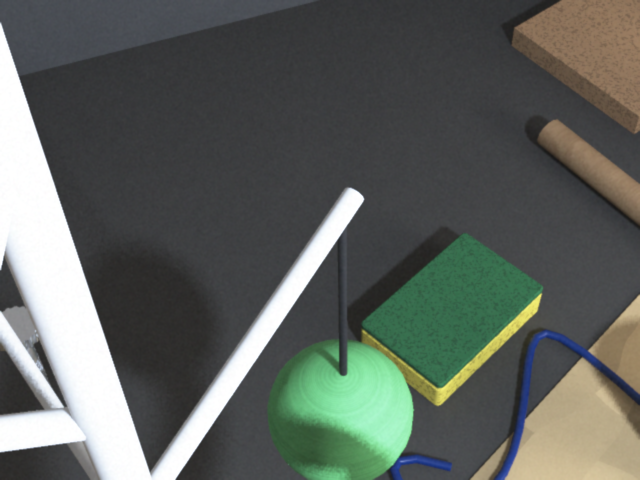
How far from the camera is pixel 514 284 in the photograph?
74.1 centimetres

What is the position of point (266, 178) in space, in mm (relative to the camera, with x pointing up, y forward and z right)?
(50, 848, -43)

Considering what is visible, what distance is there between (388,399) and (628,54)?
0.551 m

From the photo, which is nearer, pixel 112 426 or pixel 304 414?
pixel 112 426

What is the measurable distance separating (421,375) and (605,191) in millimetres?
227

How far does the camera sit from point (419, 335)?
716mm

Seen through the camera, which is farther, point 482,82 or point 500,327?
point 482,82

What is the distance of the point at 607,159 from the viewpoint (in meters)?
0.819

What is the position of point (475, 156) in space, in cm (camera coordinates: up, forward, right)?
(6.8, 85.8, 12.7)

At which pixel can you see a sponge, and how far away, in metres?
(452, 316), 0.725 metres

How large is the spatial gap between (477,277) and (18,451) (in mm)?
337

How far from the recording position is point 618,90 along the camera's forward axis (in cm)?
87.1

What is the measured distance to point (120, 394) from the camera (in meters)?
0.274

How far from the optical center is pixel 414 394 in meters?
0.721

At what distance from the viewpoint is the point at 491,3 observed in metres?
0.979

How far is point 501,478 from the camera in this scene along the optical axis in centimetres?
67.2

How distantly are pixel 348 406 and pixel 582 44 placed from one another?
0.562m

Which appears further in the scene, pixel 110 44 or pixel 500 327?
pixel 110 44
